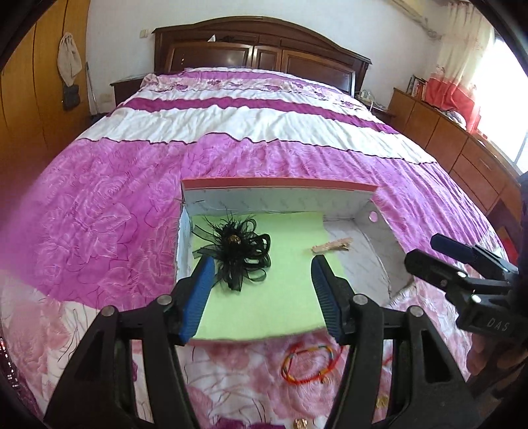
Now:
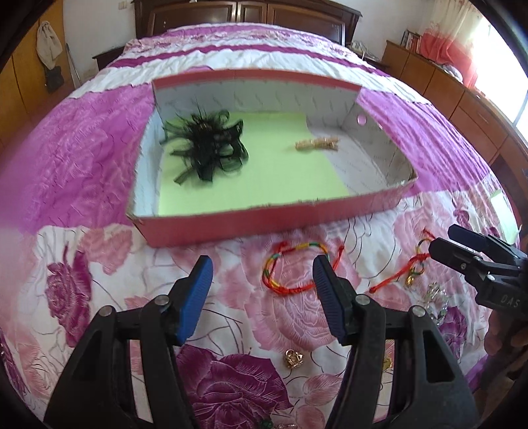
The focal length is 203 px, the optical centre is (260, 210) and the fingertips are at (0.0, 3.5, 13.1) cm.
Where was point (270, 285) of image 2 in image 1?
[287, 378]
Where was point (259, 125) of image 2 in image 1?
[281, 225]
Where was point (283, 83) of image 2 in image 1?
[307, 189]
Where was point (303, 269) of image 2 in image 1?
[312, 364]
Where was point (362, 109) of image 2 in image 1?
[375, 207]
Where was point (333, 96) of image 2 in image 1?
[351, 197]
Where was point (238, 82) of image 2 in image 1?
[266, 189]
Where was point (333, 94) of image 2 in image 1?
[350, 195]
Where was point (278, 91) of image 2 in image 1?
[301, 195]
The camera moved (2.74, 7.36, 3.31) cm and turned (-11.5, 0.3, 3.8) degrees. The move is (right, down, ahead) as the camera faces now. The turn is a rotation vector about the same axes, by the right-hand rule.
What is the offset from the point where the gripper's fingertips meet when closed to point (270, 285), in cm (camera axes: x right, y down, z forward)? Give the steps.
Same point in image 1: (287, 378)
Lens distortion: too large to triangulate
Depth ≈ 14.8 cm
Right of the camera ≈ 0.8 cm
Down from the camera ≈ 5.8 cm
From the fingertips = (right, down, depth) − fingertips = (0.8, 5.8, 14.8) − (0.0, 3.5, 13.1) = (0.8, 2.3, 1.7) cm
Is that point where the fingertips would close? no
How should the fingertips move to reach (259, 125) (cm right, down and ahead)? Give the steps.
Same point in image 1: (281, 225)
Lens distortion: too large to triangulate
Depth ≈ 24.8 cm
Right of the camera ≈ -0.1 cm
Down from the camera ≈ -11.0 cm
From the fingertips = (right, down, depth) − fingertips = (-0.1, -11.0, 24.8) − (0.0, 3.5, 13.1) = (-0.1, -14.5, 11.7) cm
Is that point where the fingertips would close? no
